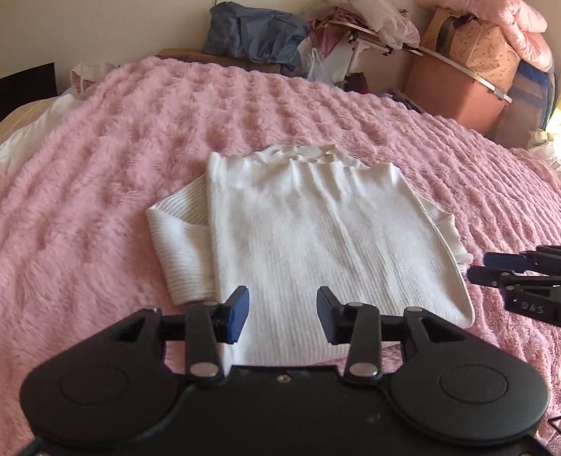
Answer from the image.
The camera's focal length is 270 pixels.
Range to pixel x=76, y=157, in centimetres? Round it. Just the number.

31

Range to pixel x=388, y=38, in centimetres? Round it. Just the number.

101

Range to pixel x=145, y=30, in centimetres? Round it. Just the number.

110

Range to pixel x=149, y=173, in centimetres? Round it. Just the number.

32

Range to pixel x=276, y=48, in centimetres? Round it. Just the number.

115

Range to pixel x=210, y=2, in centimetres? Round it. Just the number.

108

